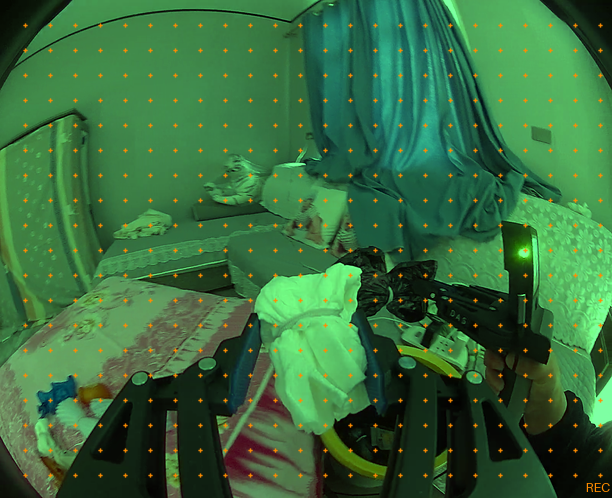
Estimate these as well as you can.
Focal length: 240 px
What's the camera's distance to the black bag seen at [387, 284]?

26.7 centimeters

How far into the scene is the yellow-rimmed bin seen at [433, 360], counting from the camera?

38.0 centimeters

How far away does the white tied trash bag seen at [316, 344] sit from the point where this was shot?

9.9 centimeters

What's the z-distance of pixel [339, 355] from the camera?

9.4 centimeters

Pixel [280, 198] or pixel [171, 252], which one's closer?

pixel [171, 252]

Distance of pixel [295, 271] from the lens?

102.0 centimeters

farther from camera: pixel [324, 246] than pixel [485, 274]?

yep

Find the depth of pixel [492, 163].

83.9 centimeters

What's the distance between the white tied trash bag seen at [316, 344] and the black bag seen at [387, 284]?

19.1 centimeters

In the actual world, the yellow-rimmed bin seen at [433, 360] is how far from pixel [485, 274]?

62.6 centimeters

